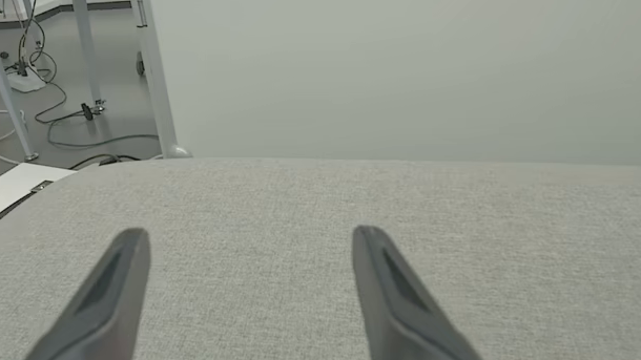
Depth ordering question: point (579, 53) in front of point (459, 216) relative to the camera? No.
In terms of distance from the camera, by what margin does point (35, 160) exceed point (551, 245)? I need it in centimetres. 101.7 centimeters.
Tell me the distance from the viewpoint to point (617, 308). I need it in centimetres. 28.6 centimeters.
